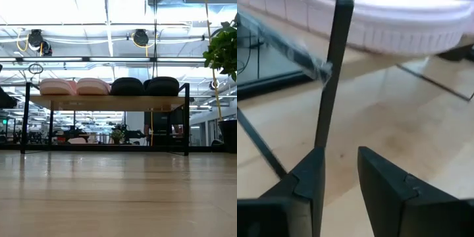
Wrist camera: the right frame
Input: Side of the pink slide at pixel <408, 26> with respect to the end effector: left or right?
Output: right
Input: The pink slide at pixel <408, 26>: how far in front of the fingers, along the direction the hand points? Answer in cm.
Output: 3.3
